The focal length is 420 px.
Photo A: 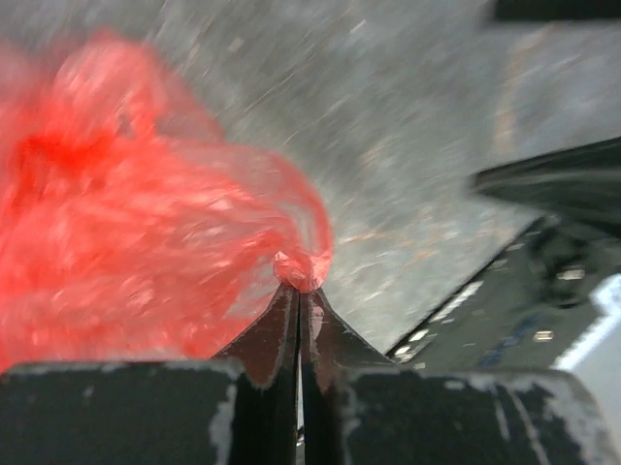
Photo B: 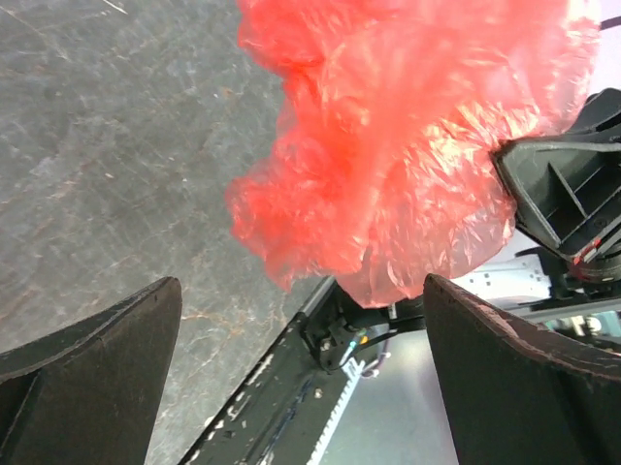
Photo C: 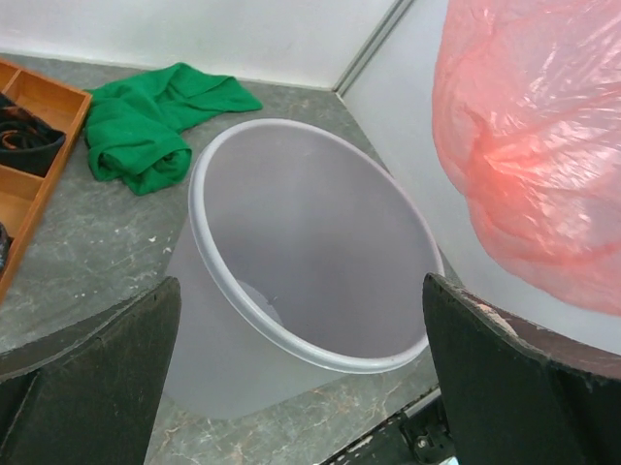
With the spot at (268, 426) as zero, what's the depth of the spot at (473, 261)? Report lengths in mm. Roughly 400 millimeters.
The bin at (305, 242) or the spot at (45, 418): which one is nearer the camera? Pretty sure it's the spot at (45, 418).
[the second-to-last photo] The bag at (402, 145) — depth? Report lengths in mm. I'd say 182 millimeters.
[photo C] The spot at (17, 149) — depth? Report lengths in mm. About 455 millimeters.
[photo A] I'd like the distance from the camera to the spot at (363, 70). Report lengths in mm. 269 millimeters from the camera.
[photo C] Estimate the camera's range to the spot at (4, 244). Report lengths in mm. It's about 398 millimeters away.
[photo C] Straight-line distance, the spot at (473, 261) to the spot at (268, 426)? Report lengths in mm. 593 millimeters or so.
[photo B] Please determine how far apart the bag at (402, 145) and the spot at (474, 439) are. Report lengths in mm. I get 119 millimeters.
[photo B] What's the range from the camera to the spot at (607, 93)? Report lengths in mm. About 259 millimeters.
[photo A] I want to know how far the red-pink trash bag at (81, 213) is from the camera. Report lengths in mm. I'd estimate 226 millimeters.
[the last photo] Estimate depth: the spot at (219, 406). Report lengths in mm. It's about 436 millimeters away.
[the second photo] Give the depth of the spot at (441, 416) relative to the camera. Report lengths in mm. About 713 millimeters from the camera.
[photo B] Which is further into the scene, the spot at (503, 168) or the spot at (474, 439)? My answer is the spot at (503, 168).
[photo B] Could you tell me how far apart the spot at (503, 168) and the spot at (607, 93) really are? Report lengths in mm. 116 millimeters or so.
